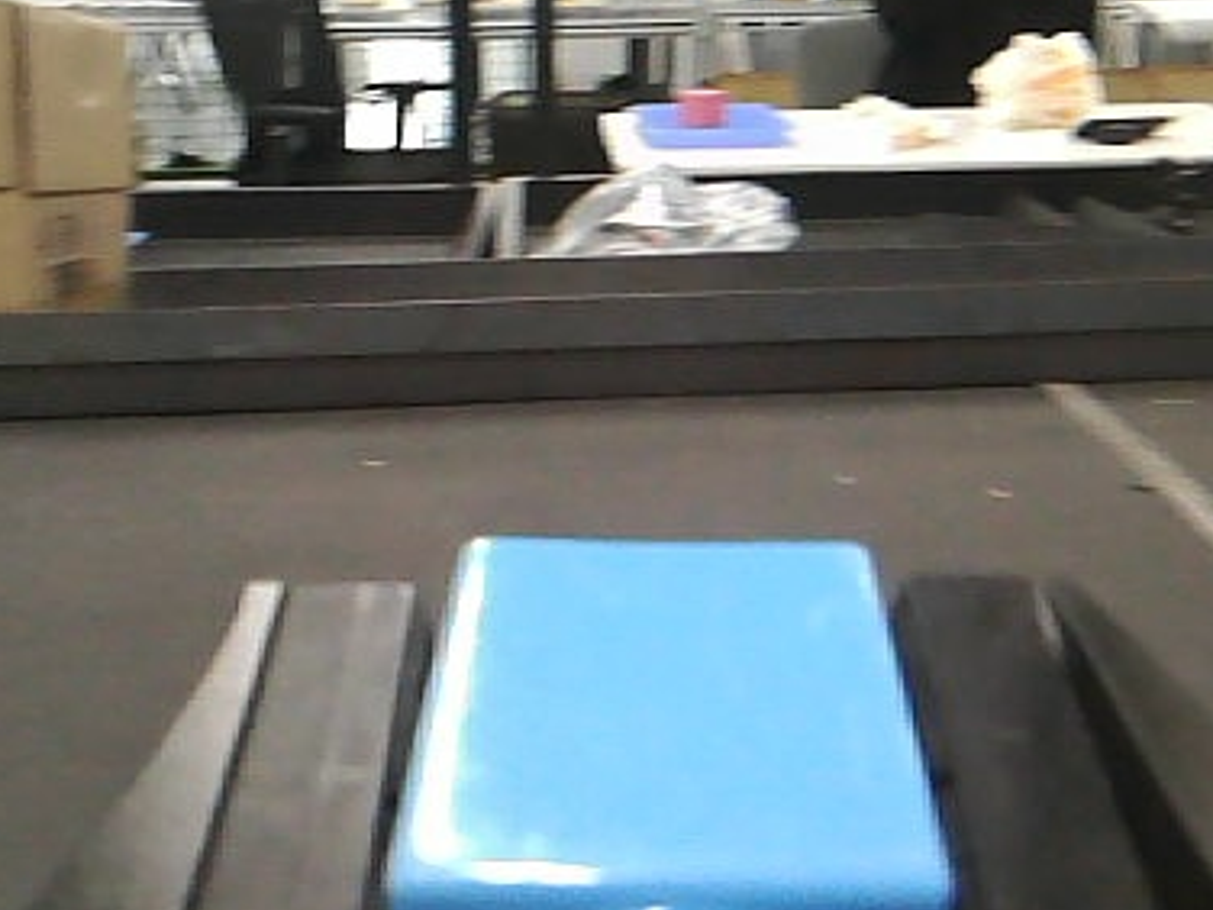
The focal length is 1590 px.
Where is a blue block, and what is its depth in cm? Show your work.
Pixel: (669, 872)
Endpoints: (398, 814), (933, 814)
Span in pixels = 933 - 398 = 535 px
Real span ~ 2.8 cm
Distance = focal length * real span / span in pixels = 1590 * 2.8 / 535 = 8.3 cm
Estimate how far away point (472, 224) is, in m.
1.795
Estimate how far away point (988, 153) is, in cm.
221.2
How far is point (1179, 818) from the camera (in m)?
0.083
